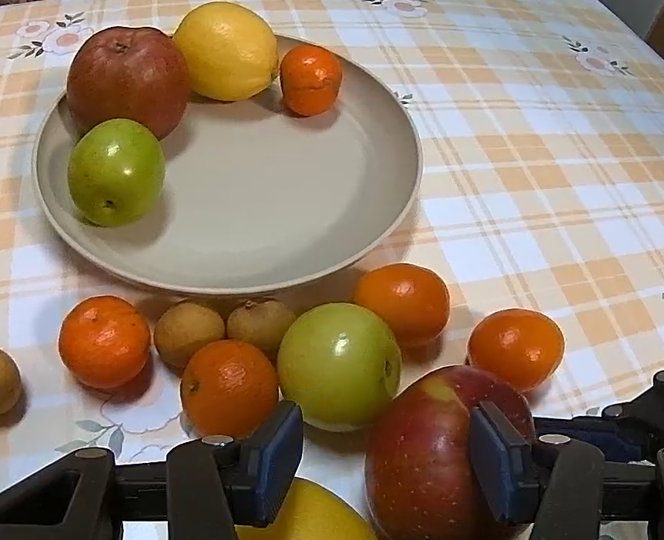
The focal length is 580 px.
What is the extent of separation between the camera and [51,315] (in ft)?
0.764

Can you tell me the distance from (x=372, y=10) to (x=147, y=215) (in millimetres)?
274

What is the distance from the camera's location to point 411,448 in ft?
0.508

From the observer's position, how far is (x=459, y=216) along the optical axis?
0.993 feet

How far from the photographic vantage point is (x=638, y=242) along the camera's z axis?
1.026ft

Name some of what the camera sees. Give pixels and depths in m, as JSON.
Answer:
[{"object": "plate", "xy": [394, 189], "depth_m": 0.284}]

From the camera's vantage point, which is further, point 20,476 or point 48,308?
point 48,308

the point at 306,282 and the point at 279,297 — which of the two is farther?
the point at 279,297

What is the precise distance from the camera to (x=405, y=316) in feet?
0.743

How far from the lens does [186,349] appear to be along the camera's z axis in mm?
214

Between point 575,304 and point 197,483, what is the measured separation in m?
0.240

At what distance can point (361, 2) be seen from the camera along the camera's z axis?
438 millimetres

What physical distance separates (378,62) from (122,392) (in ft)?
0.915

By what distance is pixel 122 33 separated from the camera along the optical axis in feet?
0.856

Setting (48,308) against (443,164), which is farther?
(443,164)

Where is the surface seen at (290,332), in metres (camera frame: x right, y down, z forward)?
(-0.015, 0.022, 0.206)

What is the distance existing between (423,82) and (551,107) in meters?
0.097

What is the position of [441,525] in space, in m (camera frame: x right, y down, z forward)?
(0.029, 0.071, 0.146)
